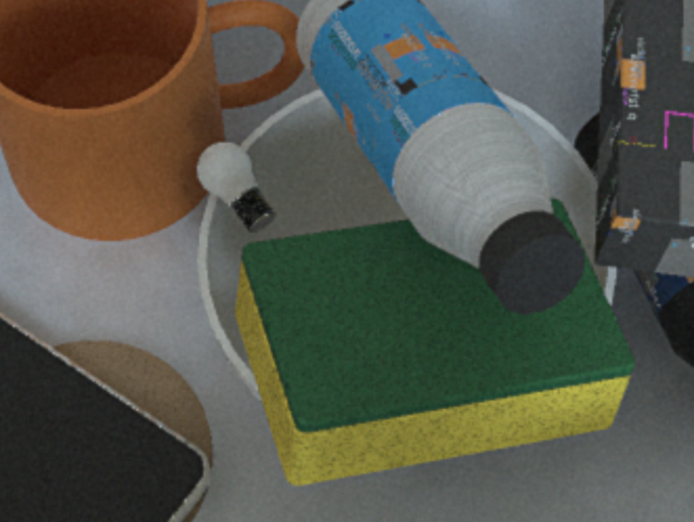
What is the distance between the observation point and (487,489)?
28.45 inches

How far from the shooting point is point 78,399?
72.7cm

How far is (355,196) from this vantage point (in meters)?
0.758

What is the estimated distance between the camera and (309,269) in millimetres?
638

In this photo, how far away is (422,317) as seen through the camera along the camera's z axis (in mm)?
631
